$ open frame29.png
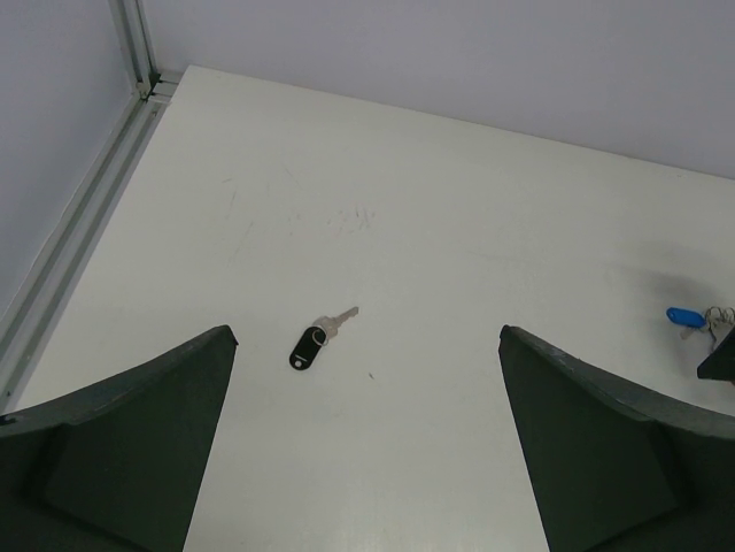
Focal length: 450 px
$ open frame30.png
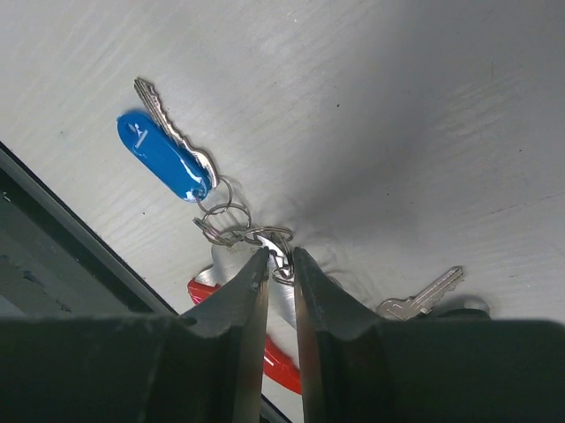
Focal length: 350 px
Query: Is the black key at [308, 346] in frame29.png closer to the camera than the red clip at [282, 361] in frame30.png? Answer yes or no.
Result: no
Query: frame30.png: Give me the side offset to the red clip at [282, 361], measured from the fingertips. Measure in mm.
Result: right: 1 mm
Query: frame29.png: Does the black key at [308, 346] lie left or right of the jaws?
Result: left
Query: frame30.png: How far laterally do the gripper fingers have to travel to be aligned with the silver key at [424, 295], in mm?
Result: right: 66 mm
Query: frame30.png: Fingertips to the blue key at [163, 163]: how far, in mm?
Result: 65 mm
